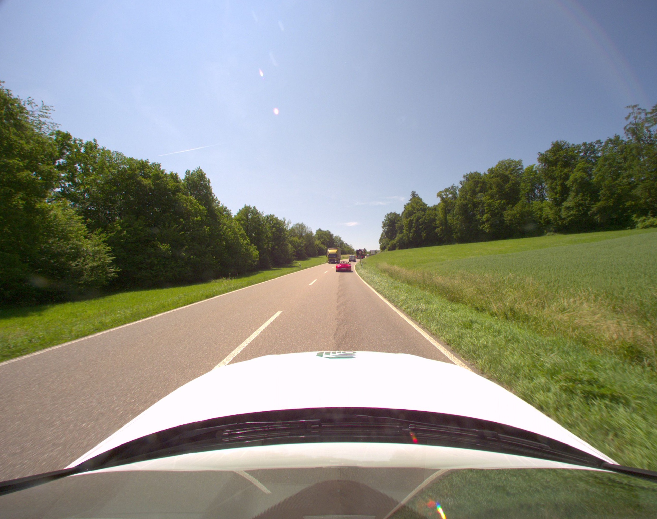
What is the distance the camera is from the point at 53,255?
2033cm

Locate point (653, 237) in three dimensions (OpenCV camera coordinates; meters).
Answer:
(40.70, -2.57, 31.19)

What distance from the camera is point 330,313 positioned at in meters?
7.01

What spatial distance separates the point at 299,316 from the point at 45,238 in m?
29.9

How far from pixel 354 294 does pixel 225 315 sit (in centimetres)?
550

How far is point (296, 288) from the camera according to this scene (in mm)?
13461

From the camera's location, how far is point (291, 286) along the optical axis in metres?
14.5

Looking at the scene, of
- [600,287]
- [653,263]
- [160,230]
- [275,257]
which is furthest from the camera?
[275,257]

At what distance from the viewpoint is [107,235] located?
2810 centimetres

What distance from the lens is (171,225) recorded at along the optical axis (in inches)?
1362

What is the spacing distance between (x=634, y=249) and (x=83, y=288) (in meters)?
49.3

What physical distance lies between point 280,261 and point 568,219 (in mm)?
91163

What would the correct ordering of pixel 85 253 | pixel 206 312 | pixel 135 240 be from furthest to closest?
pixel 135 240, pixel 85 253, pixel 206 312

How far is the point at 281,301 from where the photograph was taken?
30.1 ft

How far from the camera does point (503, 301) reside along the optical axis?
8048 millimetres

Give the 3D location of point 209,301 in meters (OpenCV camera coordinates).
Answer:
(-4.78, 1.66, 9.53)

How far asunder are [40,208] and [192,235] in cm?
1641

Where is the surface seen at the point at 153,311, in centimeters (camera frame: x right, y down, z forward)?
(-559, 163, 766)

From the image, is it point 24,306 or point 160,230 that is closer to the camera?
point 24,306

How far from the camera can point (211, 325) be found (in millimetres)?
5814

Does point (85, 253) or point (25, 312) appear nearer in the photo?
point (25, 312)

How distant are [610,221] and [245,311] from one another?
104504mm

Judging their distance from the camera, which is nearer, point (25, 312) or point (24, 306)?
point (25, 312)
